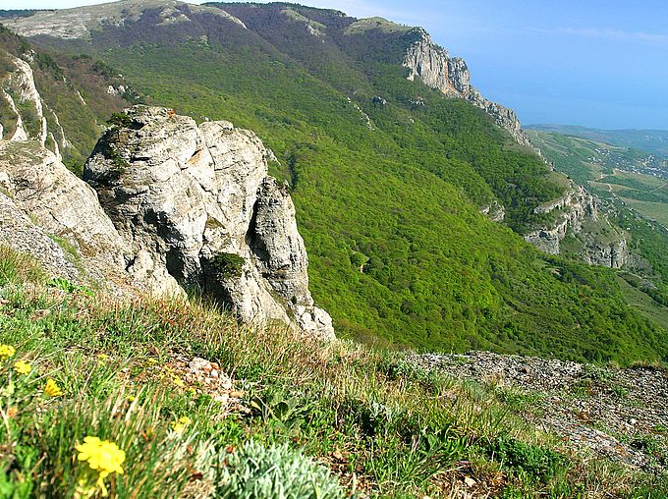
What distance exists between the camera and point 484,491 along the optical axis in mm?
3690

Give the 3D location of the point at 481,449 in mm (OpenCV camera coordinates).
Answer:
(1360, 1839, 4211)

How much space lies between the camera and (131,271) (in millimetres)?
16875

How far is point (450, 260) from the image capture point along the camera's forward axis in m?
68.0

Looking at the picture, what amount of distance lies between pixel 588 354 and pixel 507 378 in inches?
2023

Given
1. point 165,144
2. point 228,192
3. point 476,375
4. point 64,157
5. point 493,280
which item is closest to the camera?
point 476,375

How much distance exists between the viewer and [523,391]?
1020cm

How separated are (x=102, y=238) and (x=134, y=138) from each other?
6100 mm

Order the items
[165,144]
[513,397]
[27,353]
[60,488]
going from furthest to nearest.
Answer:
[165,144], [513,397], [27,353], [60,488]

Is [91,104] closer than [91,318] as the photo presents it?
No

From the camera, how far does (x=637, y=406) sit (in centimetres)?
989

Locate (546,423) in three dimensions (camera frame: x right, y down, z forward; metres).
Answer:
(3.73, 3.05, 7.99)

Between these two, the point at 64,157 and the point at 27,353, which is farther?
the point at 64,157

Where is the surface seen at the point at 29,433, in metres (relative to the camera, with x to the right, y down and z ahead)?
(-1.47, 0.90, 2.33)

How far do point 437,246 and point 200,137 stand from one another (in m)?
51.3

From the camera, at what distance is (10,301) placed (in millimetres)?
4833

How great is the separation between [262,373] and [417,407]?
5.11 ft

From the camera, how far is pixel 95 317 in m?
4.89

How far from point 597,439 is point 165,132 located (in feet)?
66.7

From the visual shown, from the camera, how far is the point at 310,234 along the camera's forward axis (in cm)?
6302

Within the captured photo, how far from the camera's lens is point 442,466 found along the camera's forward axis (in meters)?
3.87

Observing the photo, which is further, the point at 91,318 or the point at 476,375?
the point at 476,375

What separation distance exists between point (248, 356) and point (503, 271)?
73.0 metres
